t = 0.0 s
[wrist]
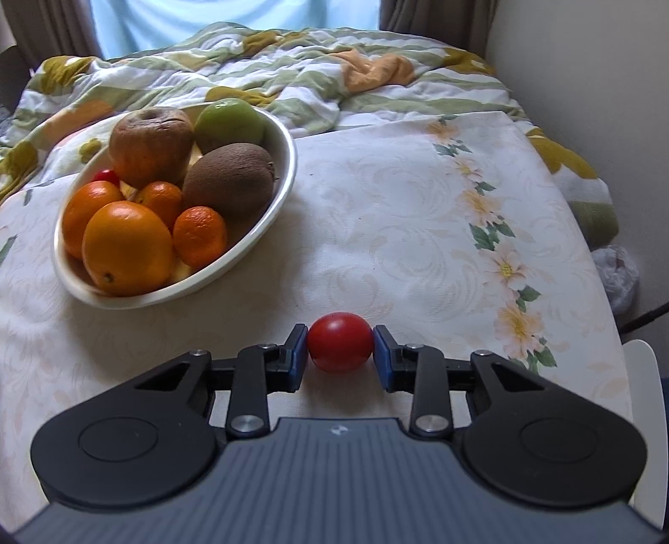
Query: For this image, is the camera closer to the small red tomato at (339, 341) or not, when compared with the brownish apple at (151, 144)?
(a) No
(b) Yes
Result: b
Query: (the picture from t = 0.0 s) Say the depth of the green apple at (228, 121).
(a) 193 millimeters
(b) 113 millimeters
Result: a
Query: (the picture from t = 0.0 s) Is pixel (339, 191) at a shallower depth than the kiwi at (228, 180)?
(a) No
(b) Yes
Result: a
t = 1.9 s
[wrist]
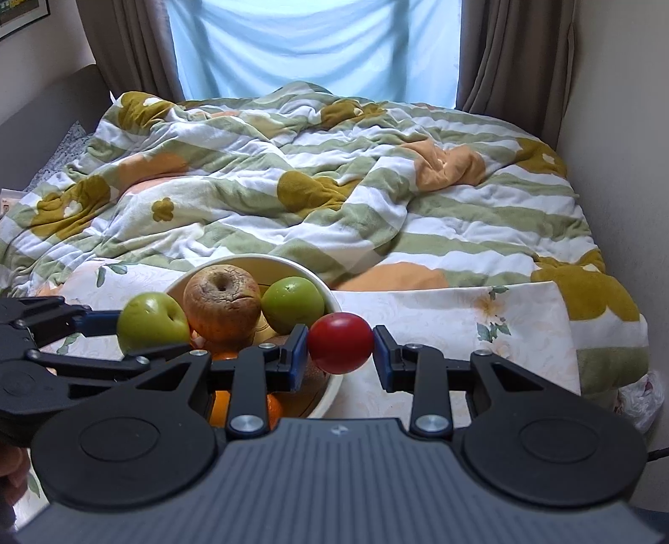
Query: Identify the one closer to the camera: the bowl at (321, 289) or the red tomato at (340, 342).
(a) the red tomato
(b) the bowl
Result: a
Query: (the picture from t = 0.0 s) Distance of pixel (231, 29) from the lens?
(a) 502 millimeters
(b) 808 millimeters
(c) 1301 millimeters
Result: b
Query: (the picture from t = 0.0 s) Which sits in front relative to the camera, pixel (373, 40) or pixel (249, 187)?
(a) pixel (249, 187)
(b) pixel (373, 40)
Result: a
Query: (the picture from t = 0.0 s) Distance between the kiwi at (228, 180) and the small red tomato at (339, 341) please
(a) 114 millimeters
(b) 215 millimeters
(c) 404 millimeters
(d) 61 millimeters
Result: a
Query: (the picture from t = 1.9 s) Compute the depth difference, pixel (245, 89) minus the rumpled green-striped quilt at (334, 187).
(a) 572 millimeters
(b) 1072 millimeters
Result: a
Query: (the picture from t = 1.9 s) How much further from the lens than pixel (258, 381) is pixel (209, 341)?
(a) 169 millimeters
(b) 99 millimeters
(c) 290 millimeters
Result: a
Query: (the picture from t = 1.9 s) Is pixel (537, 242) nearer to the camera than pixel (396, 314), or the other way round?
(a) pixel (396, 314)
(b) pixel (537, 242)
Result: a
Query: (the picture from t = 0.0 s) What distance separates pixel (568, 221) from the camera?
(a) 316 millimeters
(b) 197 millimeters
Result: b
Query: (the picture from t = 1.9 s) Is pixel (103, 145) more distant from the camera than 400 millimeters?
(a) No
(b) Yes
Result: b
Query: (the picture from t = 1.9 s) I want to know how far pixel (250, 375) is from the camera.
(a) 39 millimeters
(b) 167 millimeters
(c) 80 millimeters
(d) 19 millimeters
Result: c
